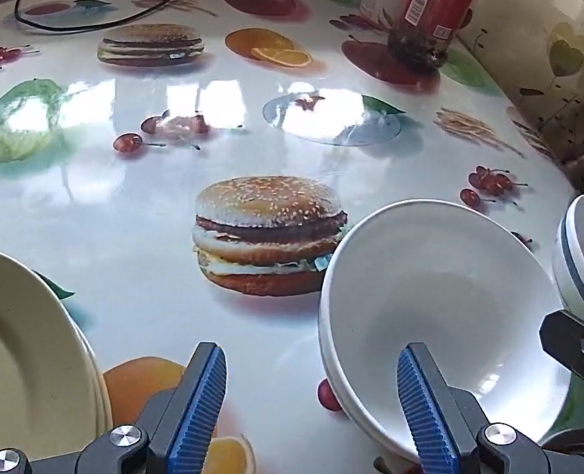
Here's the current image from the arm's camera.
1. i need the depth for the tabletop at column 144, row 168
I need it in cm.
24.6
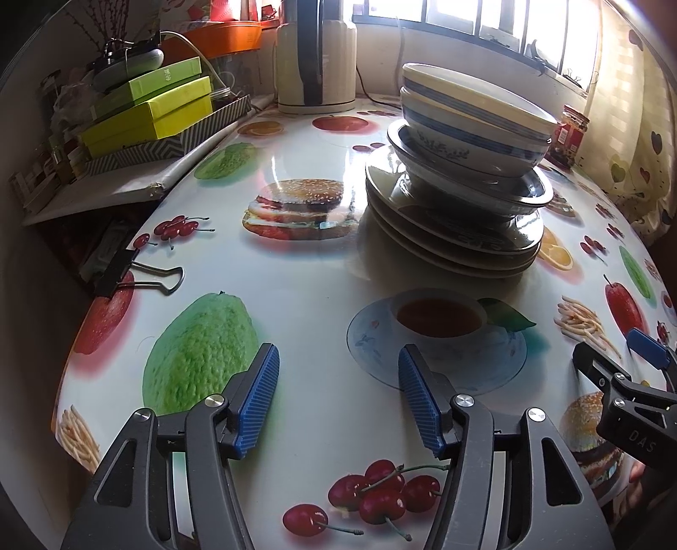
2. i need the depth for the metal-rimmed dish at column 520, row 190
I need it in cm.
13.0
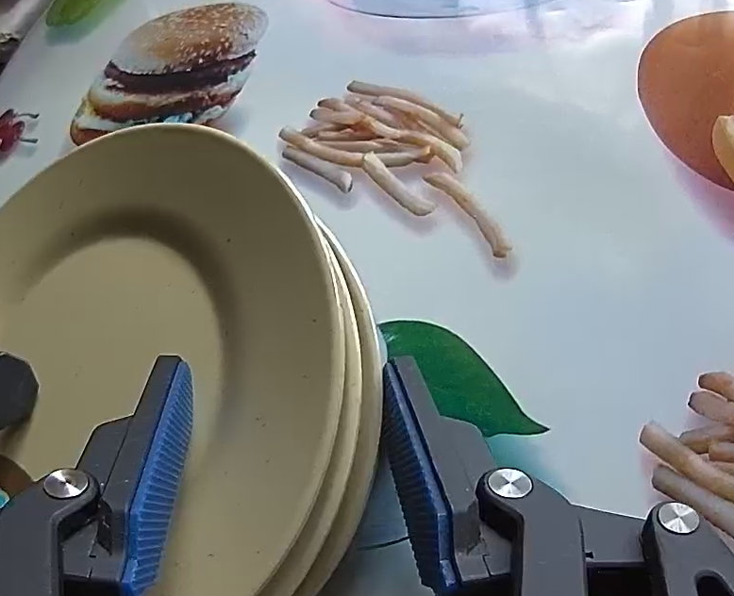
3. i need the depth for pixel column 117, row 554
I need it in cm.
6.8
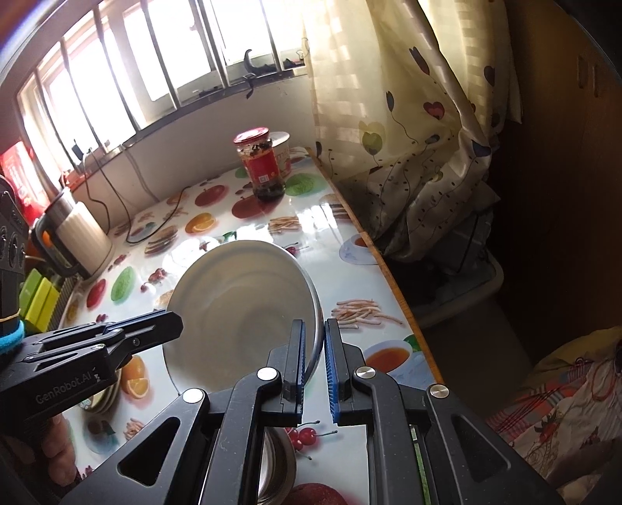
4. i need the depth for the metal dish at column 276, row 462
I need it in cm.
13.4
